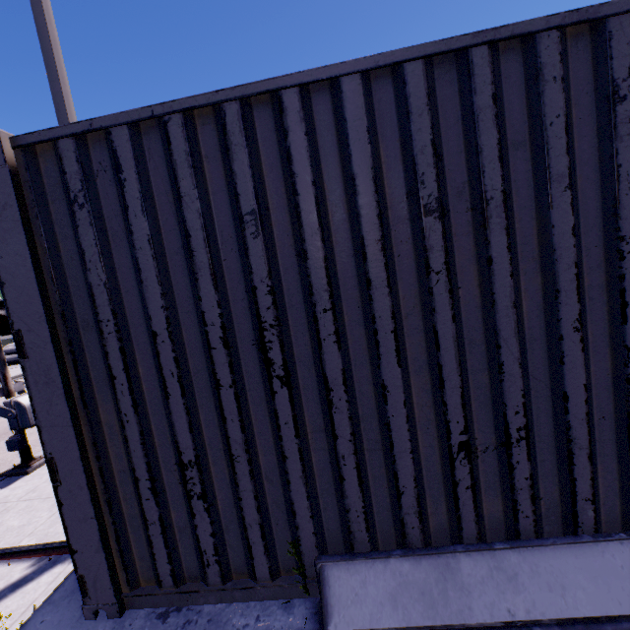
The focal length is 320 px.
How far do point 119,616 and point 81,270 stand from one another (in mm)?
1949

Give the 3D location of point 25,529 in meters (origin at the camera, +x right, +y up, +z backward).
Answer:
(-4.68, -3.46, -5.09)

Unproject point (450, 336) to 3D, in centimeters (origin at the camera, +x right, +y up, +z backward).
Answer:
(65, -10, -151)

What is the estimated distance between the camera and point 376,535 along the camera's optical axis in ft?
5.54

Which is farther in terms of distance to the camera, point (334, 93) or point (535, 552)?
point (535, 552)

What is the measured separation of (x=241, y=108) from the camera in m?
1.46

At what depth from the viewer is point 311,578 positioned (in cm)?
171

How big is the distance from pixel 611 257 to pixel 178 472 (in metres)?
2.40

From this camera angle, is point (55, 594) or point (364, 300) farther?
point (55, 594)

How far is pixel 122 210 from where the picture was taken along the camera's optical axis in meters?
1.58

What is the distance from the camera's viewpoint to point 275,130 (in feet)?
4.89

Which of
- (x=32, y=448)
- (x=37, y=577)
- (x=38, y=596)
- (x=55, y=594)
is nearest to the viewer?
(x=55, y=594)

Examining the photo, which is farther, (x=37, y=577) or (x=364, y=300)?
(x=37, y=577)

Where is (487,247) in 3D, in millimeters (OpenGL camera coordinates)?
(795, 310, -1449)

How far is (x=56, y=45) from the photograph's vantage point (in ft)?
14.9

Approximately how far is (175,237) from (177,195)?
0.20 metres

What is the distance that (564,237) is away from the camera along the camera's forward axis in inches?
55.8

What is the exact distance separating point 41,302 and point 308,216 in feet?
4.65

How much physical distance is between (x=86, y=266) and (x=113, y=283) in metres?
0.16

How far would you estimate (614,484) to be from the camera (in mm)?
1562

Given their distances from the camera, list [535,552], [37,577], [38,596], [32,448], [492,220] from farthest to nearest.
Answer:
[32,448] > [37,577] > [38,596] > [535,552] > [492,220]

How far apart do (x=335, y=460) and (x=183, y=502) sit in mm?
896

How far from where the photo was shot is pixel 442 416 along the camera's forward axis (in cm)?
156
